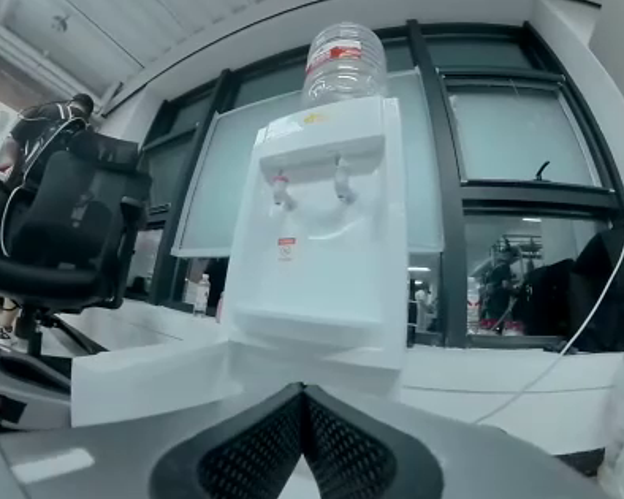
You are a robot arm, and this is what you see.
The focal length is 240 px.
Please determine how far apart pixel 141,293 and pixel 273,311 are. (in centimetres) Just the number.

182.7

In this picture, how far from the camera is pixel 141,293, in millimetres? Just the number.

1601

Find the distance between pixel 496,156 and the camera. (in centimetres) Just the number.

97.2

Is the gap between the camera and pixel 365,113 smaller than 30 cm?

No.

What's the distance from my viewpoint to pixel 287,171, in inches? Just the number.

17.6

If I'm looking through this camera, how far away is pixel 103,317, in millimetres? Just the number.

1100

